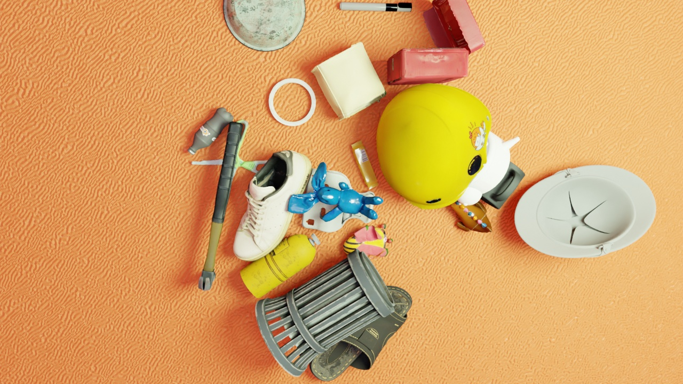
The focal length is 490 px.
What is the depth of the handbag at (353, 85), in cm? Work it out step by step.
Endpoints: (335, 54), (365, 108)
Real size ≈ 11.8 cm
Size in the image = sqrt((365 - 335)^2 + (108 - 54)^2) = 62 px
Distance = focal length * real size / size in the image = 490 * 11.8 / 62 = 93.3 cm
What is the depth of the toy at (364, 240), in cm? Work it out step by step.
Endpoints: (345, 241), (392, 240)
Real size ≈ 9.8 cm
Size in the image = sqrt((392 - 345)^2 + (241 - 240)^2) = 47 px
Distance = focal length * real size / size in the image = 490 * 9.8 / 47 = 102.2 cm
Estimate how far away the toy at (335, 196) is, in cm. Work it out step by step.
Endpoints: (312, 177), (377, 218)
Real size ≈ 14.6 cm
Size in the image = sqrt((377 - 312)^2 + (218 - 177)^2) = 77 px
Distance = focal length * real size / size in the image = 490 * 14.6 / 77 = 92.9 cm
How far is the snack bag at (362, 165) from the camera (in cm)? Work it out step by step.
Endpoints: (355, 142), (373, 187)
Real size ≈ 10.0 cm
Size in the image = sqrt((373 - 355)^2 + (187 - 142)^2) = 48 px
Distance = focal length * real size / size in the image = 490 * 10.0 / 48 = 102.1 cm
